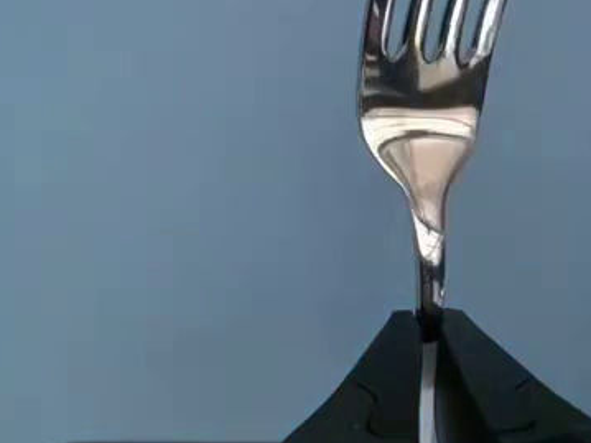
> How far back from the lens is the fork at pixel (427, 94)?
9.9 centimetres
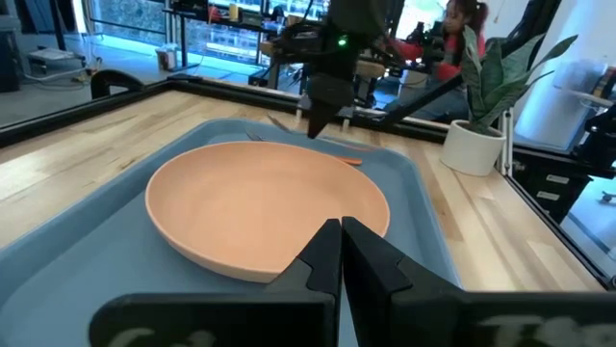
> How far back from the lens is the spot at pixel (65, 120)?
46.8 centimetres
